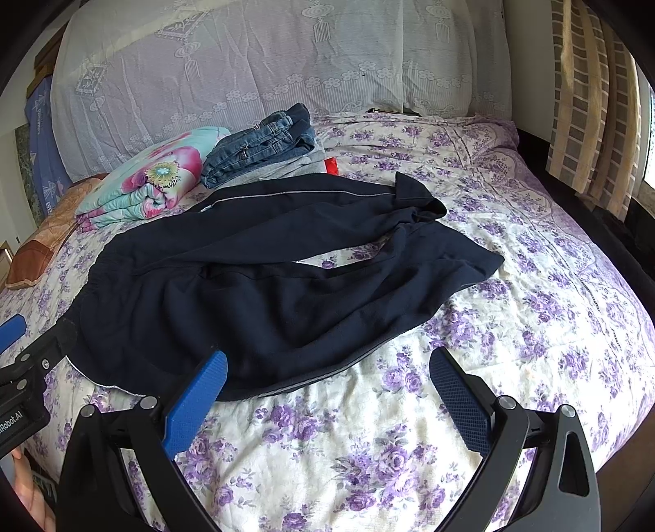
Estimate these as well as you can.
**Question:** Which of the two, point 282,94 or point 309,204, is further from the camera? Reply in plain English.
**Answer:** Of the two, point 282,94 and point 309,204, the farther is point 282,94.

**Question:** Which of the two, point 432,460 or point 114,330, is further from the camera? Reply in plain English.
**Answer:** Of the two, point 432,460 and point 114,330, the farther is point 114,330.

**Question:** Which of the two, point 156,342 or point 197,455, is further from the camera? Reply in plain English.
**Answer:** Of the two, point 156,342 and point 197,455, the farther is point 156,342.

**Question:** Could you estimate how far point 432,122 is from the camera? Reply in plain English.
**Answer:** Point 432,122 is at a depth of 61.9 cm.

